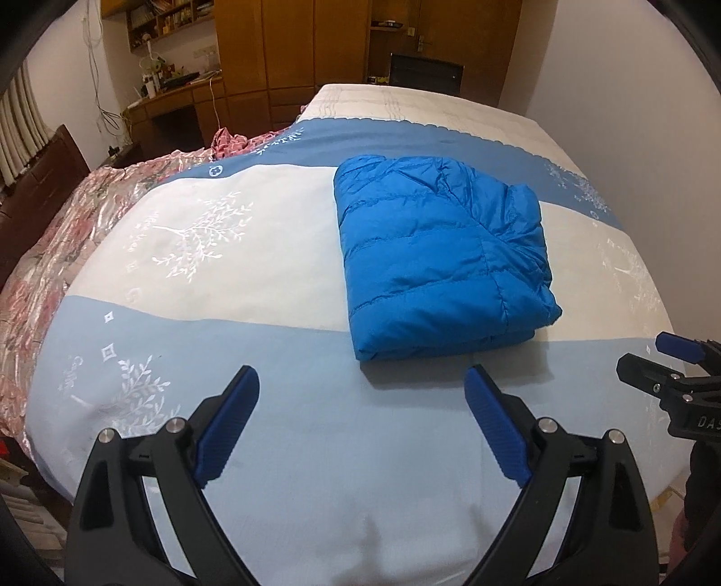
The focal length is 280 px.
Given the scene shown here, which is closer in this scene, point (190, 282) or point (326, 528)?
point (326, 528)

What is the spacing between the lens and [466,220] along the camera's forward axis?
293 mm

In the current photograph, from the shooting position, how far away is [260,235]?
0.401m

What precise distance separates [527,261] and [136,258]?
59.8cm

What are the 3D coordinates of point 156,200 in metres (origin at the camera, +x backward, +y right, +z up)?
(-0.459, -0.457, 0.213)

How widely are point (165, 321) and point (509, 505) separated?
0.487 meters

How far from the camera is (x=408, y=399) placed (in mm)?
275

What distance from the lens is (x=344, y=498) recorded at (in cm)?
21.3

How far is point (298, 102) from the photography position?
163.6cm

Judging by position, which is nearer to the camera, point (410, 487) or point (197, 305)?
point (410, 487)

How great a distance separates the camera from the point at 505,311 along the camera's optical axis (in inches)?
9.56

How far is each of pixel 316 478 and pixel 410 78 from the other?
1.717 meters

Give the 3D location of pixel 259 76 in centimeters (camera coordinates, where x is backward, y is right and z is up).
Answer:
(-142.0, -75.0, 160.1)

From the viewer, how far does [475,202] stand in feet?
1.020

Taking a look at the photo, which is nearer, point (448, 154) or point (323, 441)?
point (323, 441)

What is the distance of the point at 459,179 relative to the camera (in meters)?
0.327

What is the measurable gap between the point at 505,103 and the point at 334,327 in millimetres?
2825

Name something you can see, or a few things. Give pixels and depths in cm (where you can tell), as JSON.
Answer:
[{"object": "bed", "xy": [225, 316], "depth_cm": 32.3}, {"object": "pink floral quilt", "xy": [59, 253]}, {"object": "blue puffer jacket", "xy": [437, 262], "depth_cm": 26.7}, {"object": "wooden desk", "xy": [180, 99], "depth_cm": 144.2}]
